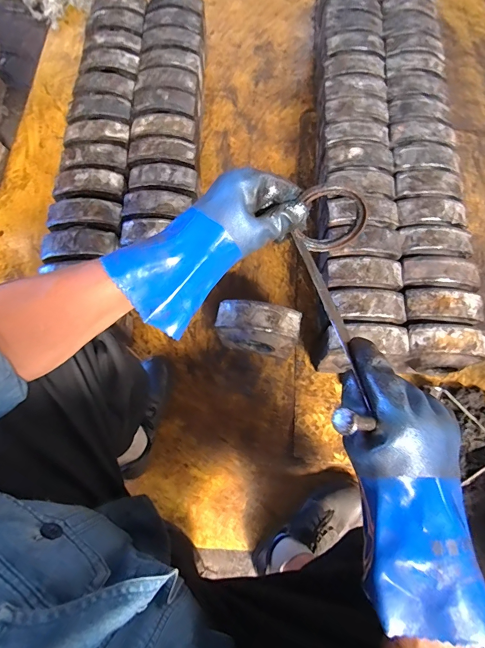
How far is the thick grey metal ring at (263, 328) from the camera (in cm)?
82.1
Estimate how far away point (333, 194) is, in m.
0.41
